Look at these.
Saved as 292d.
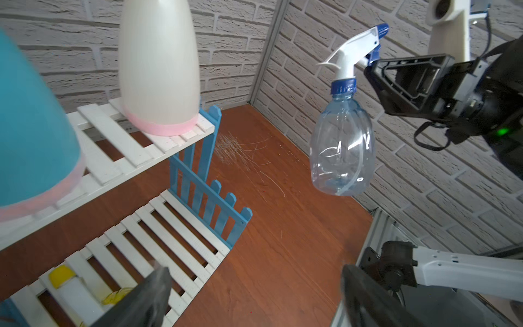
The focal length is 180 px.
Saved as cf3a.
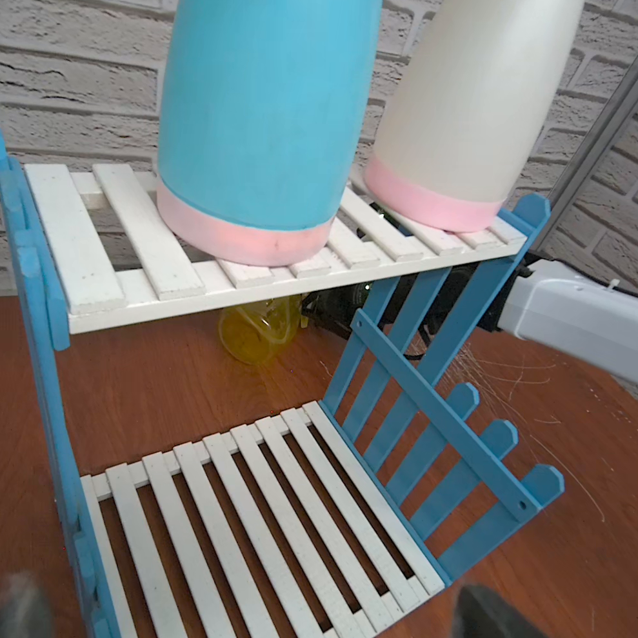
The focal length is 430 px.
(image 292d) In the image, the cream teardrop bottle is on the left.
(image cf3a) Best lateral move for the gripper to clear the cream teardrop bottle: left.
